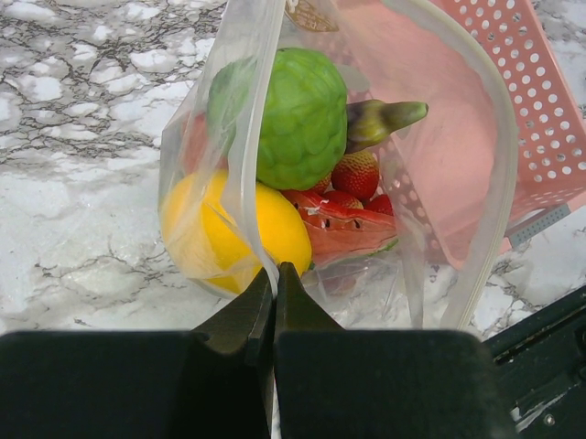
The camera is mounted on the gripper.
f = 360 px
[request] Which is further off, the point at (99, 76) or the point at (514, 340)? Reply in plain English.
[reply] My answer is the point at (514, 340).
[request] Please report the distance between the lens and the point at (345, 170). In cm, please. Reply in plain English.
[reply] 27.2 cm, roughly.
[request] Judging by depth only, is the point at (99, 137) nearer to the viewer than the point at (569, 66)?
[reply] Yes
[request] Which object, the point at (400, 273) or the point at (135, 136), has more distance to the camera? Reply in plain English.
[reply] The point at (400, 273) is more distant.
